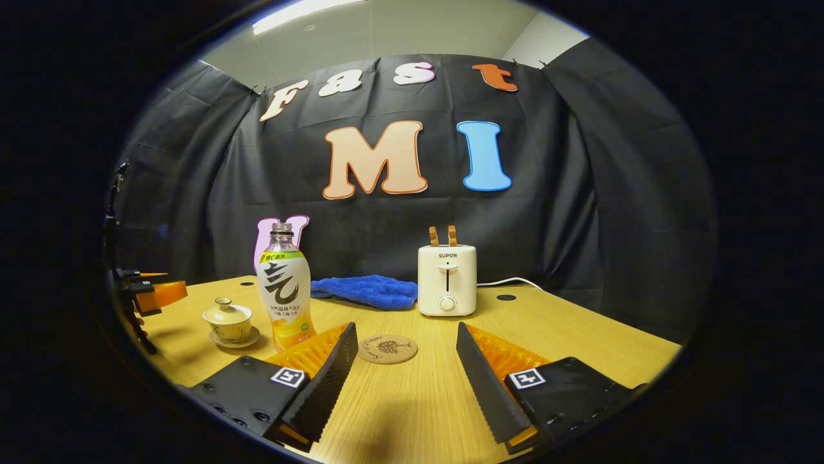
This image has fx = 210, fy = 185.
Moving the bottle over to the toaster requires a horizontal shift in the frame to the right.
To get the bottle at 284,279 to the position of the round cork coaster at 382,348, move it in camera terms 3.7 in to the right, 5.8 in down and 3.4 in forward.
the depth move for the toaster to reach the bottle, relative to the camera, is closer
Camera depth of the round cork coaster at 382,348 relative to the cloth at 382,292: closer.
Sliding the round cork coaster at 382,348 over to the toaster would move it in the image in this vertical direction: up.
